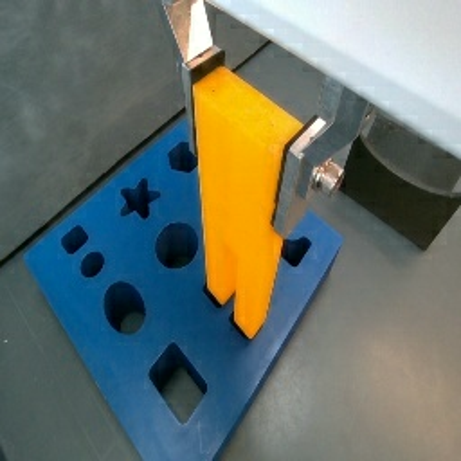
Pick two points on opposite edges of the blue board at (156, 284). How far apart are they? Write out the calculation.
Actual span ≈ 22.9 cm
Endpoints: (65, 220), (271, 366)
Span in pixels = sqrt((271 - 65)^2 + (366 - 220)^2) = 252 px
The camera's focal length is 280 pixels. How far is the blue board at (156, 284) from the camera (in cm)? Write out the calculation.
Distance = focal length * actual span / span in pixels = 280 * 22.9 / 252 = 25.4 cm
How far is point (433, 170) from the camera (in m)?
0.367
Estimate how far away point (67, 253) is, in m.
0.272
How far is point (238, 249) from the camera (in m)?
0.172
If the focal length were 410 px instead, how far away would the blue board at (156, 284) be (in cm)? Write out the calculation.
Distance = focal length * actual span / span in pixels = 410 * 22.9 / 252 = 37.3 cm
